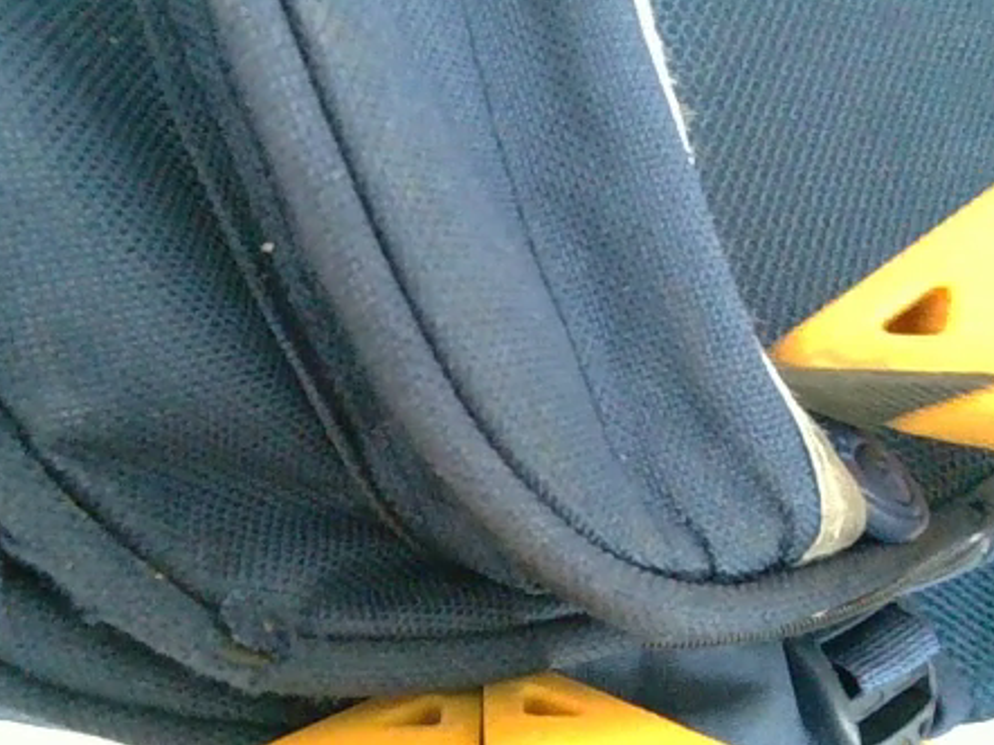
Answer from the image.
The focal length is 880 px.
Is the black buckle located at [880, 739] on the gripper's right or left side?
Right.
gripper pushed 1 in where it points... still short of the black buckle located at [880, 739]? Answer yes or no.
Yes.
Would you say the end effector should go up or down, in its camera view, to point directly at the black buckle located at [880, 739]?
Down.
